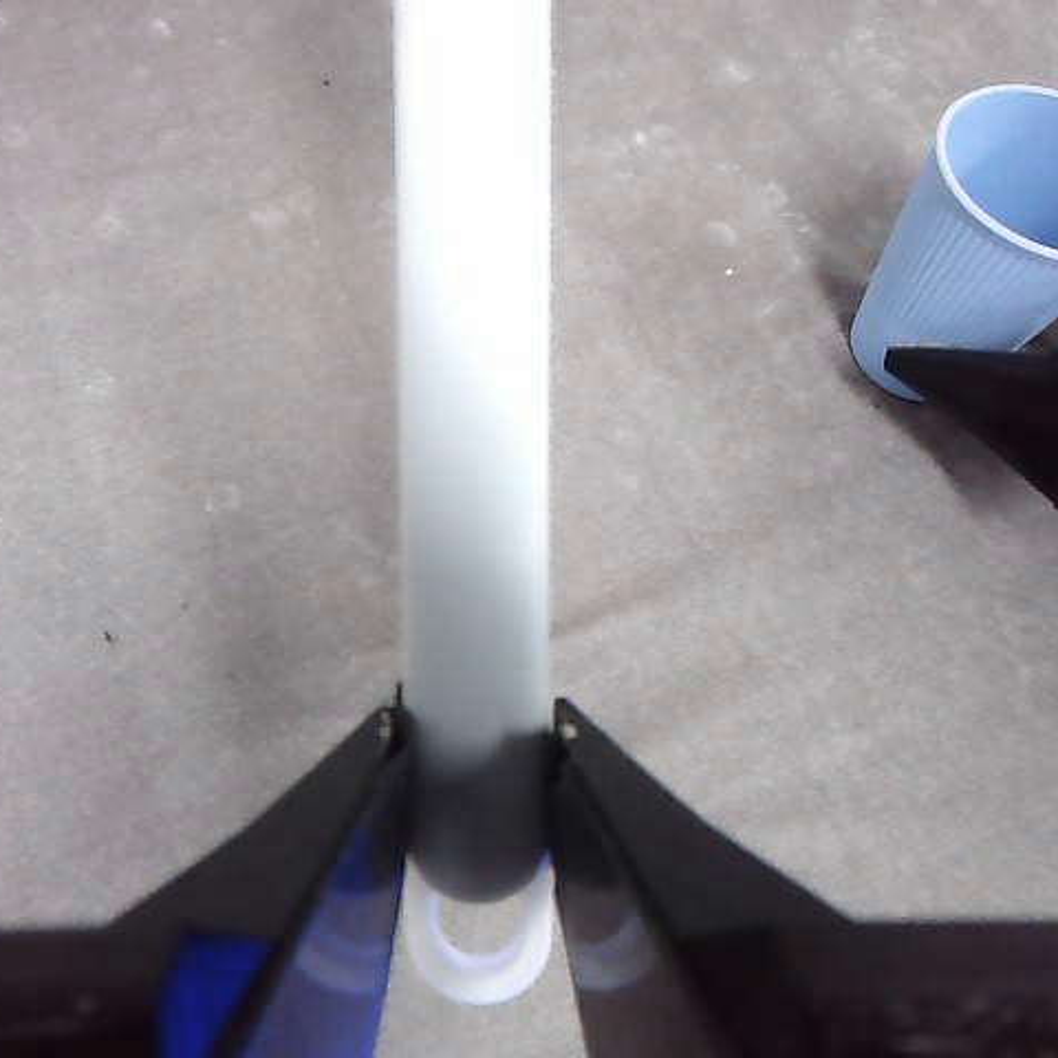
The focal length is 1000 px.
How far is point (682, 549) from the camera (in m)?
0.40
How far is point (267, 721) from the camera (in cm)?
35.5
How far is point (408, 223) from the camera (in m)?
0.11
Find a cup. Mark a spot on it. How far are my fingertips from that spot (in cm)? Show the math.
Where the fingertips would meet: at (477, 733), depth ~ 13.3 cm
Cup: at (1037, 197), depth ~ 39.1 cm
Forward = object depth - fingertip depth = 39.1 - 13.3 = 25.8 cm
Right of the fingertips ~ 21.7 cm
Down from the fingertips ~ -15.7 cm
Distance = sqrt(forward**2 + right**2 + down**2) = sqrt(25.8**2 + 21.7**2 + (-15.7)**2) = 37.2 cm
